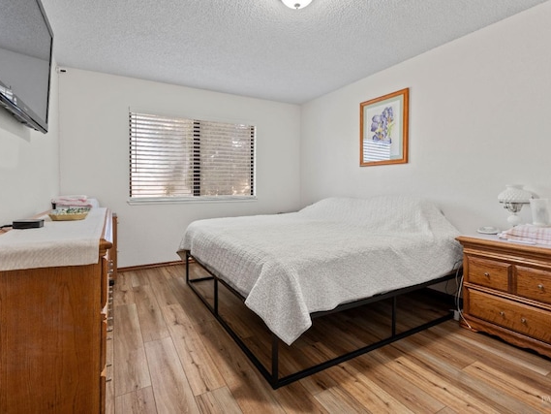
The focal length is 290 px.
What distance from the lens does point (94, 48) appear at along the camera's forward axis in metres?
2.81

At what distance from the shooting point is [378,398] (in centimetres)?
152

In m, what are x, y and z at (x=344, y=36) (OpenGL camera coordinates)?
(0.60, 1.51, -2.62)

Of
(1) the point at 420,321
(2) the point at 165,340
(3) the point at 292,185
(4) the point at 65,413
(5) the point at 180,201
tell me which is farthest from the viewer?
(3) the point at 292,185

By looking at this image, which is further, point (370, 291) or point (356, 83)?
point (356, 83)

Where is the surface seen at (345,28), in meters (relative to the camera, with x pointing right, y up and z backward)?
(0.58, 1.50, -2.50)

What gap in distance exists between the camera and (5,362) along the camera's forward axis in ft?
3.08

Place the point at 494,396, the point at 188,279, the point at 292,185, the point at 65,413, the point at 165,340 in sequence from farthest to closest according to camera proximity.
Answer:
the point at 292,185
the point at 188,279
the point at 165,340
the point at 494,396
the point at 65,413

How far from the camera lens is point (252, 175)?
453 cm

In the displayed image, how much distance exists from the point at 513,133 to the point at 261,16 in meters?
2.19

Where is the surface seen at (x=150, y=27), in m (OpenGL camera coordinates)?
(-1.05, 1.50, -2.43)

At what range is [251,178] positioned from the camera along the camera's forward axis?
452cm

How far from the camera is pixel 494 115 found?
2513 millimetres

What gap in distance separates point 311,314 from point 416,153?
2.23 metres

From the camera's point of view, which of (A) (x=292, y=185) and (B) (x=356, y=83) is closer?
(B) (x=356, y=83)

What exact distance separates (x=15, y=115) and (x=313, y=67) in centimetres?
273

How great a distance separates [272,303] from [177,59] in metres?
2.72

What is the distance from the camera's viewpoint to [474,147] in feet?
8.70

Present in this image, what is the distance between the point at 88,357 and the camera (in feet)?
3.38

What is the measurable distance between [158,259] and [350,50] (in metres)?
3.30

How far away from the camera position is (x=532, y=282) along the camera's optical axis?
195 cm

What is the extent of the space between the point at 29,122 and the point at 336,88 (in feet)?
11.3

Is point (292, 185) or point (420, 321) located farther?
point (292, 185)
